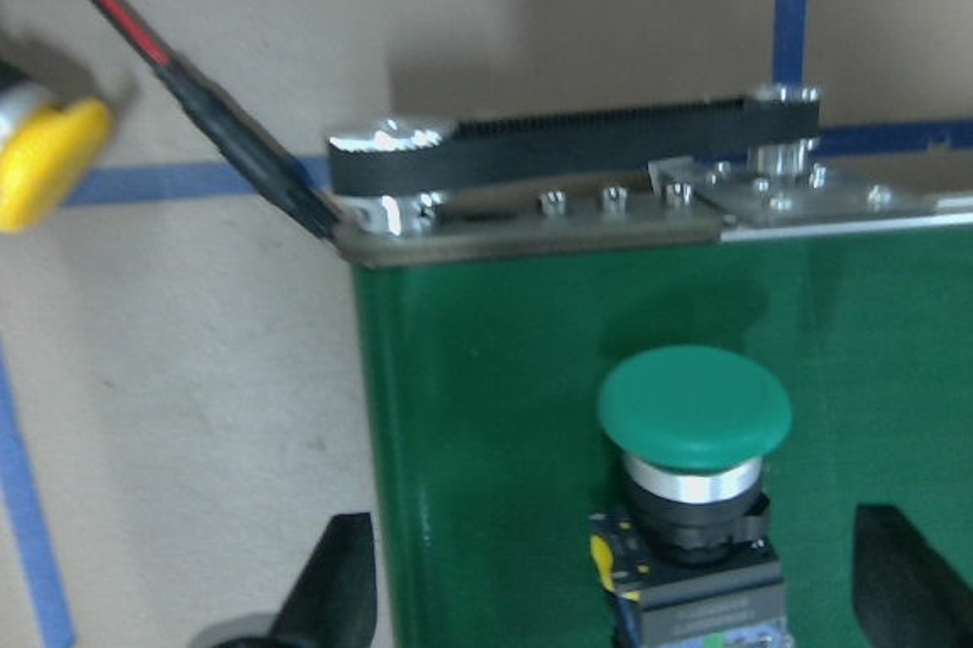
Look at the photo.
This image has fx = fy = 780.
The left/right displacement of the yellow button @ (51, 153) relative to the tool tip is 14.5 cm left.
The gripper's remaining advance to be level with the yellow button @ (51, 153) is 5.7 cm.
